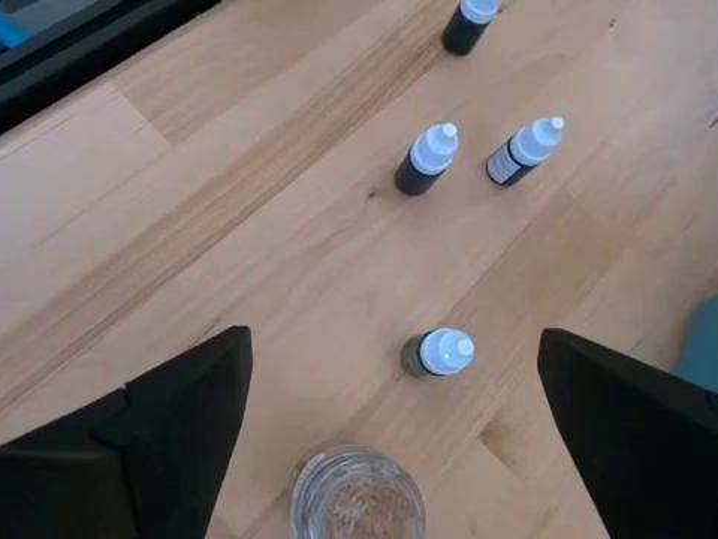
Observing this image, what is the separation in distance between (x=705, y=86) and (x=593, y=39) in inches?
3.17

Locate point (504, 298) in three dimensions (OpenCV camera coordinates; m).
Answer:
(0.071, 0.014, 0.236)

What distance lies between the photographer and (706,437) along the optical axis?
0.063 m

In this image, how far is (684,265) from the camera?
0.872 ft

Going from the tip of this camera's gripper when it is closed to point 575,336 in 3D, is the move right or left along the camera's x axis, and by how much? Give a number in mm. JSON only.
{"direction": "right", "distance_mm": 34}

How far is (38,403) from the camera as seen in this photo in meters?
0.182

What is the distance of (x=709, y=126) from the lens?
0.972ft

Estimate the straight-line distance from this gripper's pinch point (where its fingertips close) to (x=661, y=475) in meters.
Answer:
0.053

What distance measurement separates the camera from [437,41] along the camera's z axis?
0.873 feet

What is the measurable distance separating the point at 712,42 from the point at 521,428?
0.287 meters

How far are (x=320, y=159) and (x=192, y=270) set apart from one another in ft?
0.260

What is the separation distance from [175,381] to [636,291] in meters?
0.249

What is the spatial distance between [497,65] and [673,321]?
167 mm

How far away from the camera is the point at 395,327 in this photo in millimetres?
221

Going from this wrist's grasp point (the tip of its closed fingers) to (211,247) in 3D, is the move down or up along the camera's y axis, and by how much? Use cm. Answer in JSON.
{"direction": "up", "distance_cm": 2.7}

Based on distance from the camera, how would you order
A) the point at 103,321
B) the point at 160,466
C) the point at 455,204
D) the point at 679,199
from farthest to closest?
the point at 679,199, the point at 455,204, the point at 103,321, the point at 160,466

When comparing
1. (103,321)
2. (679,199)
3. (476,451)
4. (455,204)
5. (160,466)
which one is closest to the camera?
(160,466)

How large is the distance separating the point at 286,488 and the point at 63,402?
9.2 centimetres

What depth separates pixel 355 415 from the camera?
20.7 centimetres

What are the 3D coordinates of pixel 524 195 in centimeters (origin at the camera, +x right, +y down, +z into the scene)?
(8.6, -3.9, 25.4)

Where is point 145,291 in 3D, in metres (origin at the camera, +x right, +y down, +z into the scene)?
(-0.089, 0.009, 0.201)

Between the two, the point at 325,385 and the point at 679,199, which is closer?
the point at 325,385

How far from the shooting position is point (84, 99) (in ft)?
0.706

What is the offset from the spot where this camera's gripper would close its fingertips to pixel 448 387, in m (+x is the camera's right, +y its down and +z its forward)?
(0.030, 0.035, 0.110)

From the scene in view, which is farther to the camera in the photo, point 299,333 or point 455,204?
point 455,204

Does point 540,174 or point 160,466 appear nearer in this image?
point 160,466

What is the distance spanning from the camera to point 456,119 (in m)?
0.256
